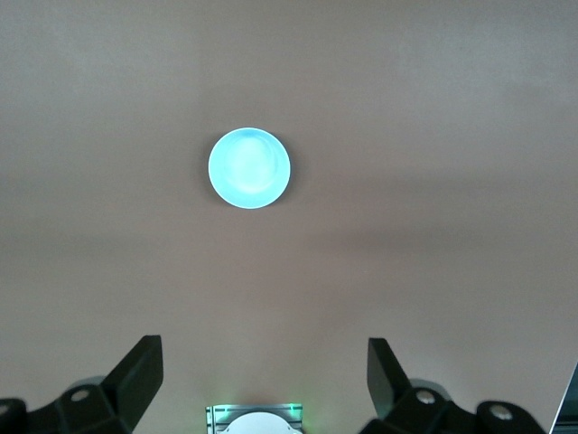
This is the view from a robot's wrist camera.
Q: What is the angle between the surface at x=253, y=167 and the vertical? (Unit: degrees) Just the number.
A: 89
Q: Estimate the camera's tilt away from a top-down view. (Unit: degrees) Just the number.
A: 18
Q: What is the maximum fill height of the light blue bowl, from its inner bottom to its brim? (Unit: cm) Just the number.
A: 4
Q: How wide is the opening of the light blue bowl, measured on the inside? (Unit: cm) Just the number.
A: 11
